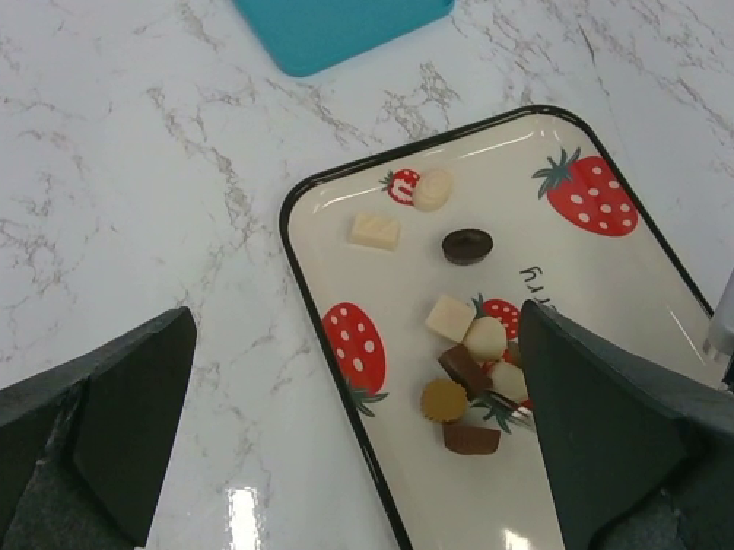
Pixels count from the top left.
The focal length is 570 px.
- point (x=674, y=515) vs point (x=121, y=302) nearer: Point (x=674, y=515)
- point (x=44, y=120) range from camera: 462 mm
- point (x=418, y=314) depth from viewpoint: 410 mm
- depth to point (x=420, y=286): 418 mm
- range to point (x=702, y=25): 532 mm
